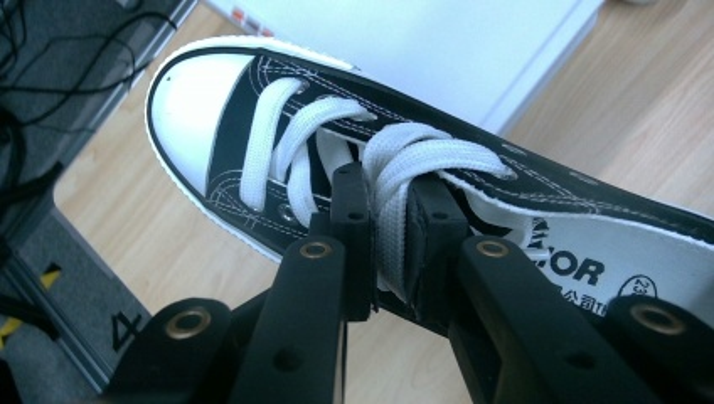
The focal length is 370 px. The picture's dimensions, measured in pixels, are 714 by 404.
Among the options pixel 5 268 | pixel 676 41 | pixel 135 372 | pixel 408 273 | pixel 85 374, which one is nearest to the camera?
pixel 135 372

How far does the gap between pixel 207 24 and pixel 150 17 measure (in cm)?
98.9

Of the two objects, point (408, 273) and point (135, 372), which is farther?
point (408, 273)

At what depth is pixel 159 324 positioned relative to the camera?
0.200 ft

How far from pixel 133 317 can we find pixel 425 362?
3.714ft

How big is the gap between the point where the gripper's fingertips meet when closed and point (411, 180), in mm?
11

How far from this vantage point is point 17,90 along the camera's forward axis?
1.26 metres

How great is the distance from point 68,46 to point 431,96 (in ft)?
4.76

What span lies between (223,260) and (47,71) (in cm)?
135.2

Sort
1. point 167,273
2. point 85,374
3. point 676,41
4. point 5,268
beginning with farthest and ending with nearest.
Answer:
1. point 5,268
2. point 85,374
3. point 167,273
4. point 676,41

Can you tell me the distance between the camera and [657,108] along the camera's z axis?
33.0cm

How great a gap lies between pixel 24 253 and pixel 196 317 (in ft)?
5.26

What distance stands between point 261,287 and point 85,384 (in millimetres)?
1177

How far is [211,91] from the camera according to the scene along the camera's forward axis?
16.2cm

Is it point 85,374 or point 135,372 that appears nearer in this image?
point 135,372

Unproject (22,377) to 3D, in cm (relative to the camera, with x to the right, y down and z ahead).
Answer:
(-109.1, 57.3, 118.8)

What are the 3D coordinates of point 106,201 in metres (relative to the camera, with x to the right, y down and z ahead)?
(-0.304, -0.001, 0.441)

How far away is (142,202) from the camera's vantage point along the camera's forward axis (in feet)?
1.41

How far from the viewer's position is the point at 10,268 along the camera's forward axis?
4.019 feet

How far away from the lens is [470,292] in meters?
0.07

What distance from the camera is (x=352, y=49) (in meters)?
0.37

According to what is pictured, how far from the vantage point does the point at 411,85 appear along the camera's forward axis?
0.36 meters

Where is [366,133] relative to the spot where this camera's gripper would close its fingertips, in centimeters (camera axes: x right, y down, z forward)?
(-0.1, -2.1, 3.2)

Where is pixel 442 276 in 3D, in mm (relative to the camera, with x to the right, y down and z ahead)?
(20, 18, 88)

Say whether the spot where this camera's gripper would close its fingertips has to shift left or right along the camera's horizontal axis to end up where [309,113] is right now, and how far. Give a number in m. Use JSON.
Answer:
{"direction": "left", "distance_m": 0.023}

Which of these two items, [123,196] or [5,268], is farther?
[5,268]

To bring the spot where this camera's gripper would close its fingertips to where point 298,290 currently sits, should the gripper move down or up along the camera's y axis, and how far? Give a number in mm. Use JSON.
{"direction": "down", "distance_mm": 21}
